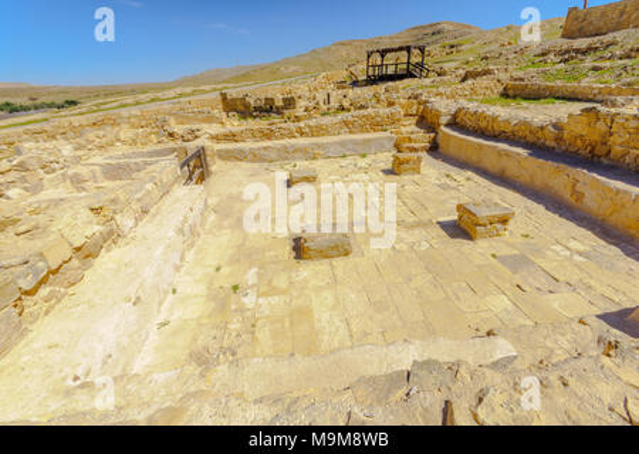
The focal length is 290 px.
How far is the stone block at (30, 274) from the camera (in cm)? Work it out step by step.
Edge pixels: (47, 262), (19, 290)
True size ≈ 35.1 cm
Apparent size = sqrt((47 - 19)^2 + (290 - 262)^2) = 40 px
Depth = focal length * true size / apparent size = 290 * 35.1 / 40 = 254.5 cm
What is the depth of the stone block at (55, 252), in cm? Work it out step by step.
Edge pixels: (46, 262), (69, 243)
True size ≈ 30.0 cm
Apparent size = sqrt((69 - 46)^2 + (262 - 243)^2) = 30 px
Depth = focal length * true size / apparent size = 290 * 30.0 / 30 = 290.0 cm
